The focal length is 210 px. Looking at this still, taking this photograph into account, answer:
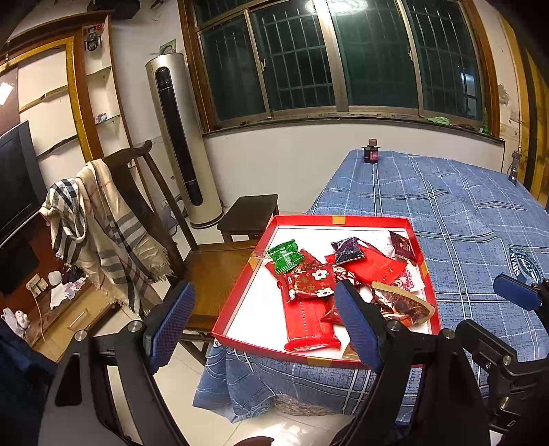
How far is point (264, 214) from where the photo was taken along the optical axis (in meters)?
1.099

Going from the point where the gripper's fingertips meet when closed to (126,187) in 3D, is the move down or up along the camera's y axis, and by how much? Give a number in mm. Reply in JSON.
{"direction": "up", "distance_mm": 150}

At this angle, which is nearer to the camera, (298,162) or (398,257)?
(398,257)

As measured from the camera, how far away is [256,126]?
1693mm

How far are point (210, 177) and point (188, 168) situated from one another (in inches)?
10.73

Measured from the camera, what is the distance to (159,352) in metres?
0.063

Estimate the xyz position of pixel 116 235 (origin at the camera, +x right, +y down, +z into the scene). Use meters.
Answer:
(-0.417, 0.030, 0.492)

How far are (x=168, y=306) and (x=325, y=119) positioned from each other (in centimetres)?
162.6

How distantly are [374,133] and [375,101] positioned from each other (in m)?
0.290

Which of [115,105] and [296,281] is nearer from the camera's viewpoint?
[296,281]

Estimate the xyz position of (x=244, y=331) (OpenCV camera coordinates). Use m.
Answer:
(-0.025, 0.133, 0.240)

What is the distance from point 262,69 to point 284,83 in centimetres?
23.6

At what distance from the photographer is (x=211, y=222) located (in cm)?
211.1

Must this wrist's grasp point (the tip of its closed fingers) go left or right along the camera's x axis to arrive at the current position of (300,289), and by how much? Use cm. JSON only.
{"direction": "right", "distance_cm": 4.2}

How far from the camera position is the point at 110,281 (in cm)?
44.8

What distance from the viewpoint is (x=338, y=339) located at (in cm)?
19.7

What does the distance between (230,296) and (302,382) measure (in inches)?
5.62

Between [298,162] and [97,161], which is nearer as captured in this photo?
[97,161]

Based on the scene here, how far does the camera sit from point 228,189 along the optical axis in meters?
2.220

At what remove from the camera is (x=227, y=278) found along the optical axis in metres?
0.726

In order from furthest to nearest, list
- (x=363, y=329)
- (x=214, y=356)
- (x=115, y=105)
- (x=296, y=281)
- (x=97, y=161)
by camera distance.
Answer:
(x=115, y=105)
(x=97, y=161)
(x=214, y=356)
(x=296, y=281)
(x=363, y=329)

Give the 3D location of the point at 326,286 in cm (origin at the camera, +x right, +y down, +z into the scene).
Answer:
(7.3, 7.3, 23.7)

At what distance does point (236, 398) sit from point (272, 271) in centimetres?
25.7

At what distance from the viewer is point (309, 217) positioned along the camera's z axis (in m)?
0.389

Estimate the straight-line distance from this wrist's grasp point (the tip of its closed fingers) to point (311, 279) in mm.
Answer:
137

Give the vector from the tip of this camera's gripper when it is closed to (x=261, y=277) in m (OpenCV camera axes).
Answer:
(-0.004, 0.044, 0.180)

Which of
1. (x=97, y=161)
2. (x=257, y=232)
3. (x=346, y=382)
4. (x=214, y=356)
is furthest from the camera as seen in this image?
(x=257, y=232)
